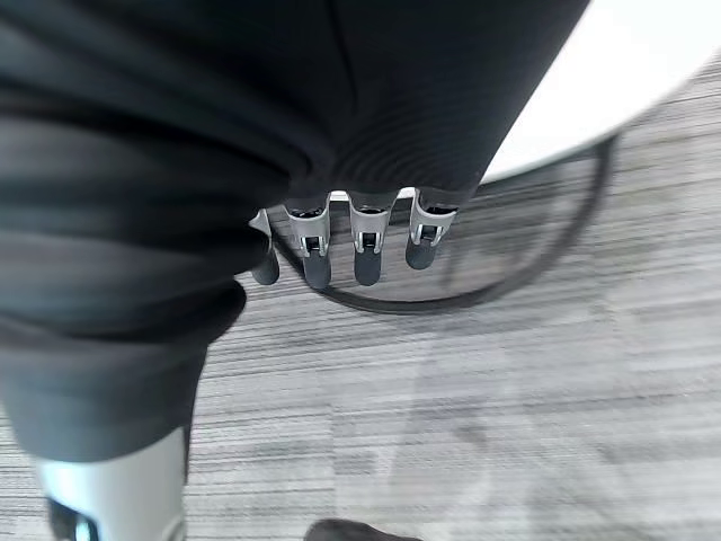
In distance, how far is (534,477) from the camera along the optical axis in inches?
20.54

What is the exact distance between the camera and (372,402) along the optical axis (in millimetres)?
597

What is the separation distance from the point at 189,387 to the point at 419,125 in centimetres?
6.8

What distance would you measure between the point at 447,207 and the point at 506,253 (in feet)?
1.594

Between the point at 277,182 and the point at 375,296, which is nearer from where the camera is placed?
the point at 277,182

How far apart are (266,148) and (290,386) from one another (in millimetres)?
619

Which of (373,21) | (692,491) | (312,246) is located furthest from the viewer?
(692,491)

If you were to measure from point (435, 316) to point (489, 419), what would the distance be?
0.577ft

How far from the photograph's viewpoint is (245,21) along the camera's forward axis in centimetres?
4.3

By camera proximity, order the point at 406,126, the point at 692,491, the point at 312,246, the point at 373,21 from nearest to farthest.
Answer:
the point at 373,21 → the point at 406,126 → the point at 312,246 → the point at 692,491

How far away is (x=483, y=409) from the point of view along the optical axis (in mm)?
550

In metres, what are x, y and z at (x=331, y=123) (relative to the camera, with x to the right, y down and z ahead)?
(-0.002, -0.031, 0.067)

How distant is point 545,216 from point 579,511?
432mm

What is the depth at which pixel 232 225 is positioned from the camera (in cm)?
6.6

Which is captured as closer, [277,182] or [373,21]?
[373,21]

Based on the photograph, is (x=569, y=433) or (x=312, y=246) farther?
(x=569, y=433)

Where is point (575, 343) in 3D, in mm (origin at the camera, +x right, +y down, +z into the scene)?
(344, 82, 530)

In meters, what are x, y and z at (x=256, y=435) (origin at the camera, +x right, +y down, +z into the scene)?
(-0.158, 0.268, 0.646)

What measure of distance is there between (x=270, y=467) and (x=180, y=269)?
2.195 feet

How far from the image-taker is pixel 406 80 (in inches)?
2.39

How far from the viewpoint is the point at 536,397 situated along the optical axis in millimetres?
534

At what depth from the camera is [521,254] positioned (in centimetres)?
56.5

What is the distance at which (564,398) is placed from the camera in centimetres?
52.5
